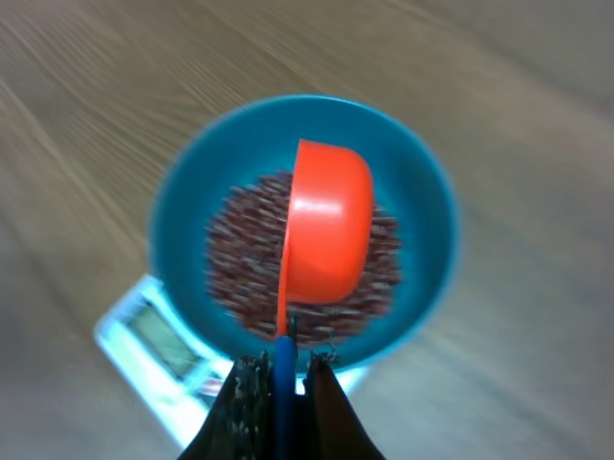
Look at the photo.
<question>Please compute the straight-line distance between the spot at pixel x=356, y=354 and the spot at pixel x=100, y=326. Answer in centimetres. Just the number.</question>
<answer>19.7</answer>
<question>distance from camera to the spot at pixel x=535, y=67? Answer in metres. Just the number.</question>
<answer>0.399</answer>
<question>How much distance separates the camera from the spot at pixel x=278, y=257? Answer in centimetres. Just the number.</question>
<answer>26.8</answer>
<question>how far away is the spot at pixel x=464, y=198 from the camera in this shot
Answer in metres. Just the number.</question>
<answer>0.346</answer>
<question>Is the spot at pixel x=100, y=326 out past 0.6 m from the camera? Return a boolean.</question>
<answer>False</answer>
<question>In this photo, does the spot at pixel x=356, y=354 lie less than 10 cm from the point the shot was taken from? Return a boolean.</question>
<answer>False</answer>
